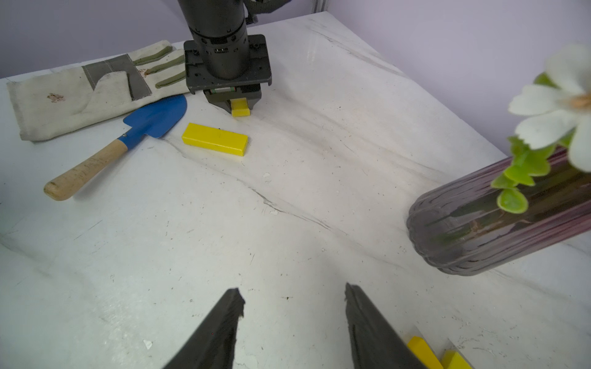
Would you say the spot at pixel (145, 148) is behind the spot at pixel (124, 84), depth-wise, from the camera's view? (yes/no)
no
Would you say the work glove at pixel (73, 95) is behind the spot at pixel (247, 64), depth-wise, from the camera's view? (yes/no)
yes
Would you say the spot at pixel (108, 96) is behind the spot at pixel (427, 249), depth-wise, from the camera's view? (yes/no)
yes
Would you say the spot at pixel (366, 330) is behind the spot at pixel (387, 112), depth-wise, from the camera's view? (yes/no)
no
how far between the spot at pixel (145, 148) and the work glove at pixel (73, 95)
6.2 in
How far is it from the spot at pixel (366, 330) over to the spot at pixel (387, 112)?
16.9 in
